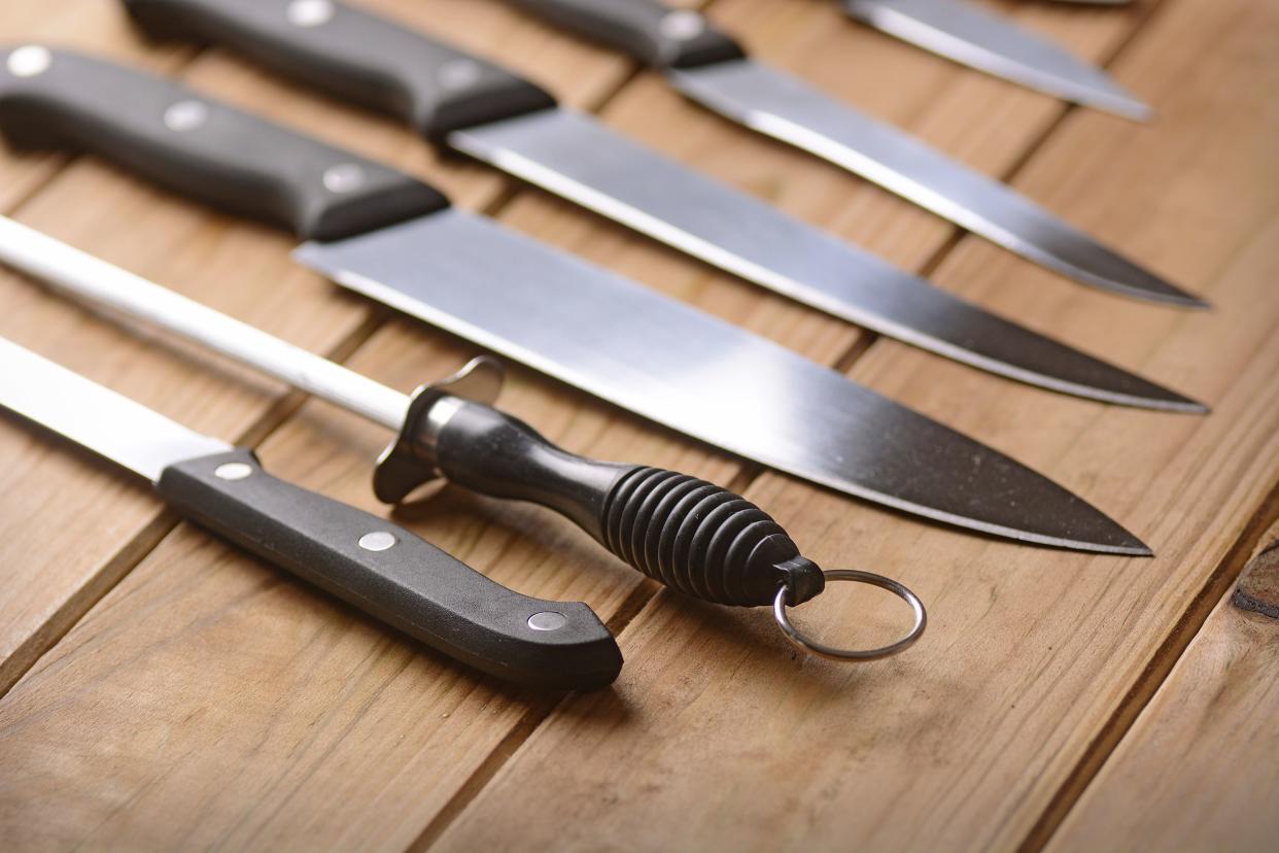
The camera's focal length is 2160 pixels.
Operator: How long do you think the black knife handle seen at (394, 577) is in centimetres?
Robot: about 10.4 cm
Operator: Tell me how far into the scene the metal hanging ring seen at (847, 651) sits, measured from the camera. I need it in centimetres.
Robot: about 45.0 cm
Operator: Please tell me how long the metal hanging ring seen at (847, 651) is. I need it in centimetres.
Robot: about 3.1 cm
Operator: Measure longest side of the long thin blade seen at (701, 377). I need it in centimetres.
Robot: about 21.3 cm
